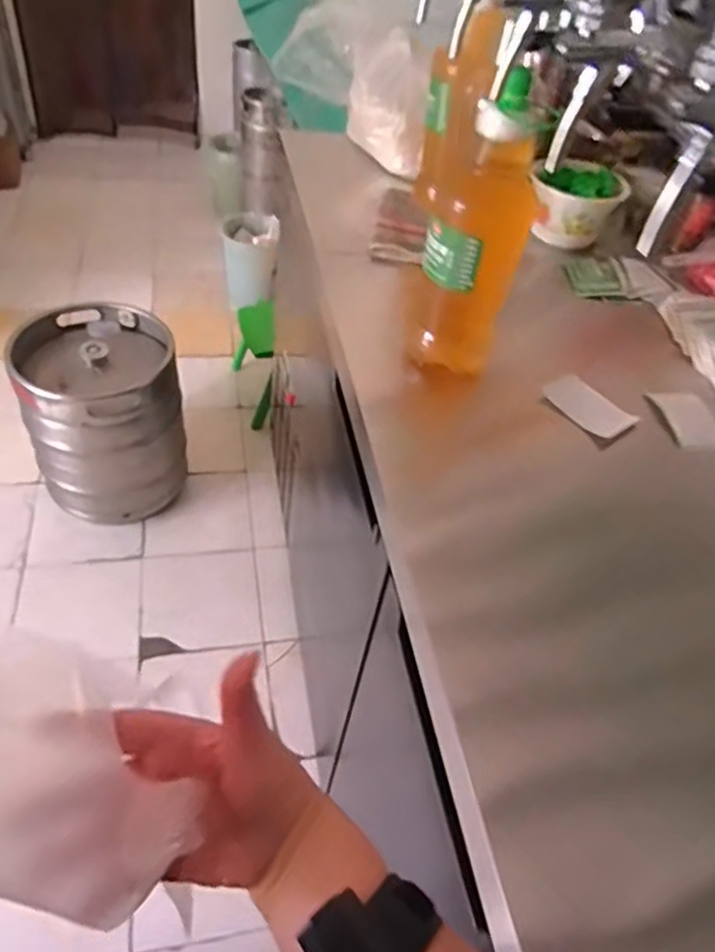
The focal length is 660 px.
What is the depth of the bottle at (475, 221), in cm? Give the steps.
Endpoints: (528, 69), (421, 364)
Physical size ≈ 36.2 cm
Size in the image = √((528 - 421)² + (364 - 69)²) = 314 px
Depth = focal length × physical size / size in the image = 660 × 36.2 / 314 = 76.1 cm
